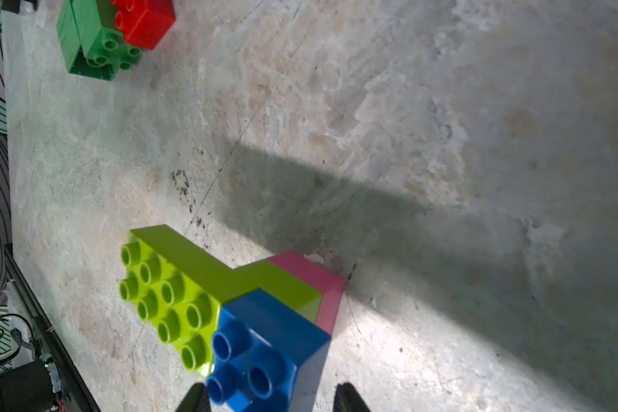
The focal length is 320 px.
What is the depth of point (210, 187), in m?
0.187
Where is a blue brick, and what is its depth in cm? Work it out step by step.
Location: (269, 347)
Opposite edges: (214, 353), (318, 386)
Span in the image = sqrt((318 - 214)**2 + (386 - 353)**2) = 109 px
True span ~ 3.1 cm
Depth = focal length * true span / span in the image = 320 * 3.1 / 109 = 9.1 cm
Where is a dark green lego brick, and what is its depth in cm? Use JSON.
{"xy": [106, 49], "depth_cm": 20.7}
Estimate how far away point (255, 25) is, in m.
0.154
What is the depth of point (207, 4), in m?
0.174
